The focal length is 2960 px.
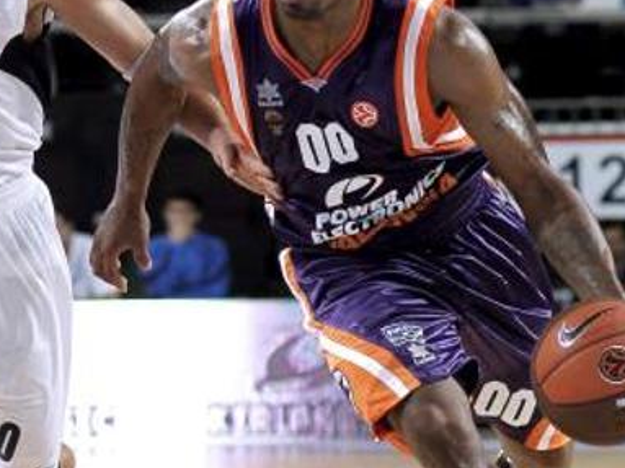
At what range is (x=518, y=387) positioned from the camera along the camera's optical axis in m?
7.70

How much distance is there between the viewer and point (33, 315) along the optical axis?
760 centimetres

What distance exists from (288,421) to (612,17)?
4.12 meters

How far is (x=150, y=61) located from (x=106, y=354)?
9739 millimetres

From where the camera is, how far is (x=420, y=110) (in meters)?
7.13

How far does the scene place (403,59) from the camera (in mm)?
7094

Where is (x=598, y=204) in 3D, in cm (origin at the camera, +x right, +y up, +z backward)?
(186, 19, -1929)

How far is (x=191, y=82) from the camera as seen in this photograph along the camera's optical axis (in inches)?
291

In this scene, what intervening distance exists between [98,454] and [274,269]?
330 cm

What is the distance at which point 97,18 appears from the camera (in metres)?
7.61

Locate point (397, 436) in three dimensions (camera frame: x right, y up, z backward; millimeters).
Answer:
(200, -478, -6992)

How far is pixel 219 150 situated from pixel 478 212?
0.86m

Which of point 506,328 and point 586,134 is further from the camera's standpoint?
point 586,134

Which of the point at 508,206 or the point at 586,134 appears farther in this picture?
the point at 586,134

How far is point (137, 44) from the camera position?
7.64 meters

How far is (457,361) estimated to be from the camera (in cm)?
716

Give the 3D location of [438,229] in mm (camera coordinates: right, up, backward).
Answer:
(320, 12, -7540)

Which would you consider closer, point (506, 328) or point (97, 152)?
point (506, 328)

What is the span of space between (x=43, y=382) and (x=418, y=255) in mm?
1034

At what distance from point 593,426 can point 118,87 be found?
569 inches

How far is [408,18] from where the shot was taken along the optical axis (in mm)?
7130
